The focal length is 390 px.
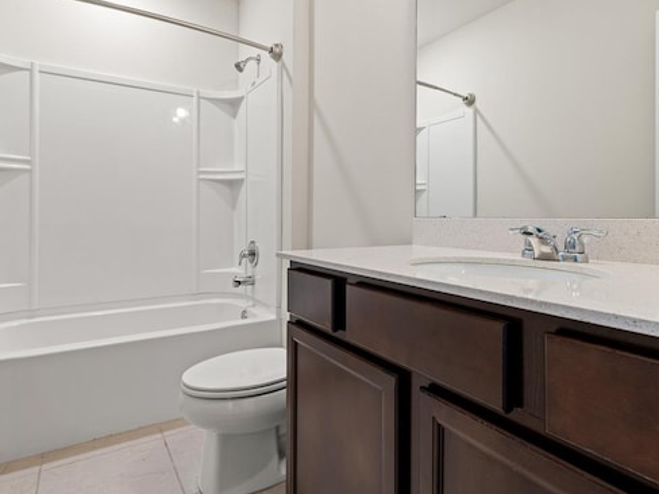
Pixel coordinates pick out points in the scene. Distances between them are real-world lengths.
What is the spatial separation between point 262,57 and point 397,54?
4.00ft

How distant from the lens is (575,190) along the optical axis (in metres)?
0.99

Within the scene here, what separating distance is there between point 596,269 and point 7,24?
3.07m

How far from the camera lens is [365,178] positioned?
1.66 metres

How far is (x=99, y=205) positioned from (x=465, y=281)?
2.54m

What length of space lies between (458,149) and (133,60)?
2349 millimetres

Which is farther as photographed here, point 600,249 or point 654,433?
point 600,249

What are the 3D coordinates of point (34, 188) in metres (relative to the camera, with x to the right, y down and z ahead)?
(-1.73, -0.35, 2.31)

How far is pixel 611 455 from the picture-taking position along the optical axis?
421 mm

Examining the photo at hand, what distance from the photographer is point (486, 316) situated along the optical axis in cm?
57

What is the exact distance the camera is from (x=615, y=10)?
0.91 meters

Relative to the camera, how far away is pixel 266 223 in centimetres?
230

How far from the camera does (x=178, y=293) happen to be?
109 inches

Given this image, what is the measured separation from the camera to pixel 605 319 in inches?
16.9

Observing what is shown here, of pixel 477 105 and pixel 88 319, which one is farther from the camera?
pixel 88 319

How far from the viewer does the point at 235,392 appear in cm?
136

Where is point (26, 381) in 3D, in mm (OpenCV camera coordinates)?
(-1255, 555, 1645)

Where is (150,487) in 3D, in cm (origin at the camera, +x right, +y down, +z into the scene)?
(-66, 89, 146)

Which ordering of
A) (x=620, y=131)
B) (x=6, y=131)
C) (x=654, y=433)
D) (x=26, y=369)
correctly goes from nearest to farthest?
(x=654, y=433) < (x=620, y=131) < (x=26, y=369) < (x=6, y=131)

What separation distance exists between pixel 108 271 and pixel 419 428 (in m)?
2.44

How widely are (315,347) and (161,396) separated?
128 centimetres

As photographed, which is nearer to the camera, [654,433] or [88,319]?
[654,433]

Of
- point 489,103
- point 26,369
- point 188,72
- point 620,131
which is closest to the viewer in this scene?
point 620,131
